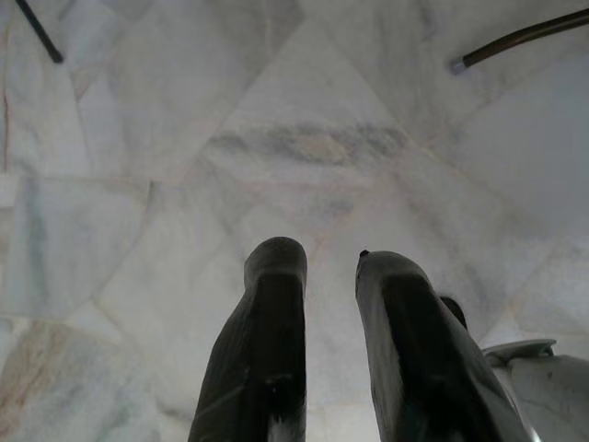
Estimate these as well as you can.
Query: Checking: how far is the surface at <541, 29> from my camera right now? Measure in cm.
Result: 56.1 centimeters from the camera.
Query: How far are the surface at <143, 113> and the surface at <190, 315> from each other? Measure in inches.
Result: Approximately 18.1 inches.
